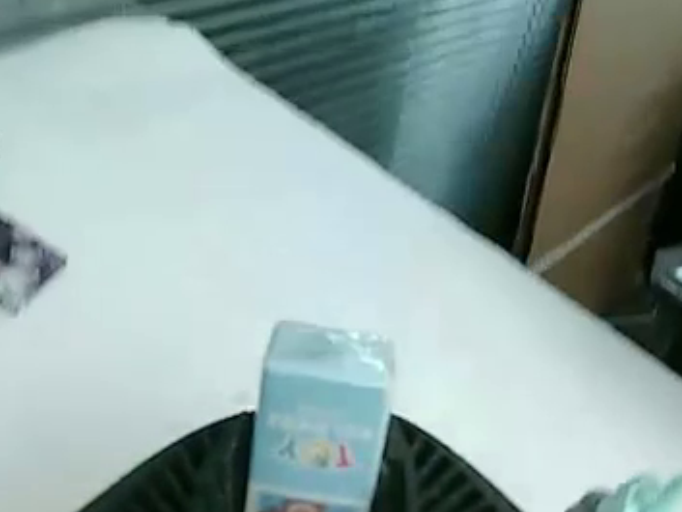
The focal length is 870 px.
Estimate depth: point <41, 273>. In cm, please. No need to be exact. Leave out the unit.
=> 48
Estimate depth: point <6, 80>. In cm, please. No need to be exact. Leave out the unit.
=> 63
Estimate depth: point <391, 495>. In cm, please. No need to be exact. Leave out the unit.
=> 13
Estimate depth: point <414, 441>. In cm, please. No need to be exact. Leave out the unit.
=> 13
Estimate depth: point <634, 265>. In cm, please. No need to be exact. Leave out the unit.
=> 153
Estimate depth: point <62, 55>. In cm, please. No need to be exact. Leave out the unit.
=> 67
